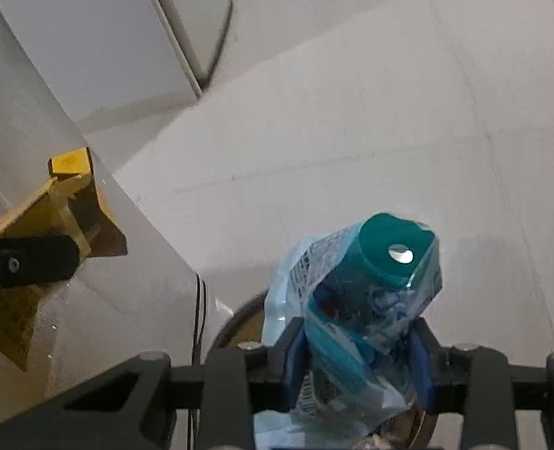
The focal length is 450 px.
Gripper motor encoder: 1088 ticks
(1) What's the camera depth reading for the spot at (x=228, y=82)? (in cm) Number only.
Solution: 119.7
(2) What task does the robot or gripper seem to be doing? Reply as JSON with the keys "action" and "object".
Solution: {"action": "dropping into or lifting out of a round container", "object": "crumpled plastic wrapper"}
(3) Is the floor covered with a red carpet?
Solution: No, it's pale tile.
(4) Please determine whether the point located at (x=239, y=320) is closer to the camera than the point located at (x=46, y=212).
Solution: No.
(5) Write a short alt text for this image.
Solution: A black gripper holds a crumpled light-blue plastic wrapper with a teal round end above a round container on a pale tiled floor.
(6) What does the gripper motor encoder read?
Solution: The gripper motor encoder reads 1088 ticks.
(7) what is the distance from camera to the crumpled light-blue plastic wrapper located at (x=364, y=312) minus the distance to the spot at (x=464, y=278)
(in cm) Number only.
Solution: -57.4
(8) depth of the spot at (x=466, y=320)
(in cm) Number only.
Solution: 66.6
